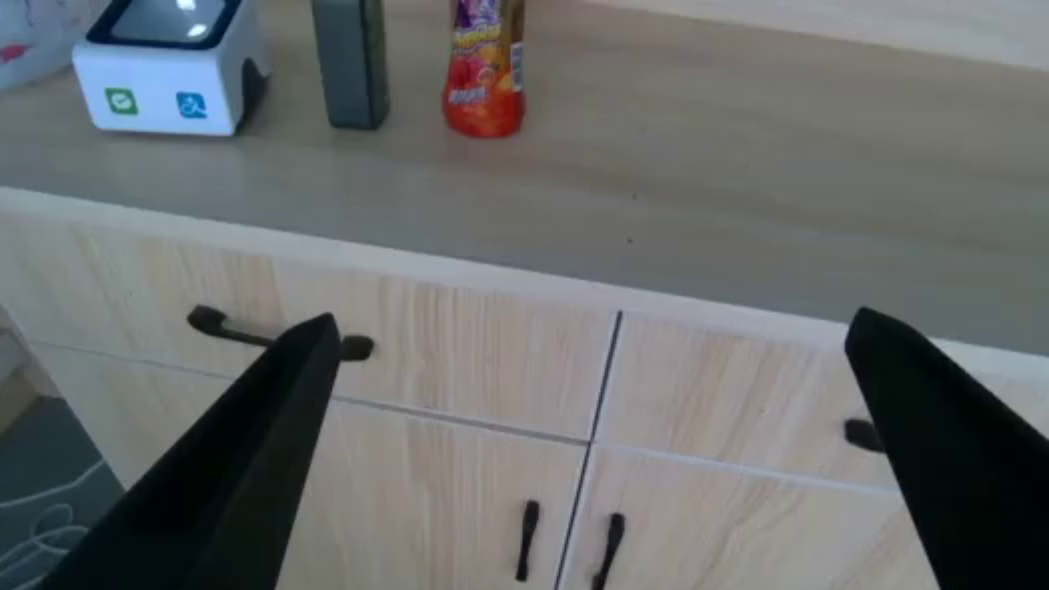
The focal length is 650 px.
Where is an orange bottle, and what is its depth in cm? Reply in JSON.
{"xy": [483, 71], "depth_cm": 45.1}
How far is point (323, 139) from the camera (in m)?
0.478
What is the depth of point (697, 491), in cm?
51.2
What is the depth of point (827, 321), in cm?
38.5
